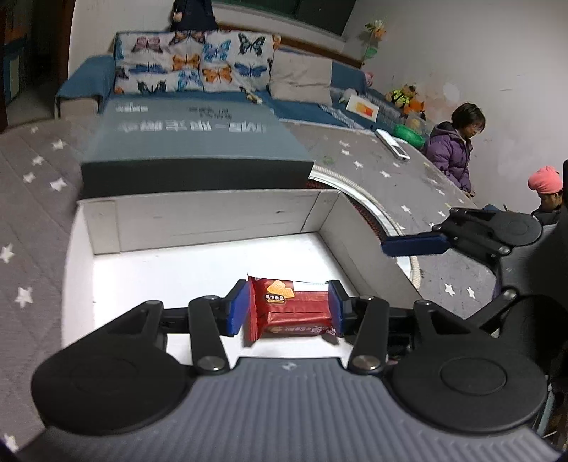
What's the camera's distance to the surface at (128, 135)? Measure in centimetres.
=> 25.5 centimetres
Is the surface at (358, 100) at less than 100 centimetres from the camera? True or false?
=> False
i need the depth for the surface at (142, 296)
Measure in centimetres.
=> 20.1 centimetres
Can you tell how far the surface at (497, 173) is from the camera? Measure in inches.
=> 63.4 inches
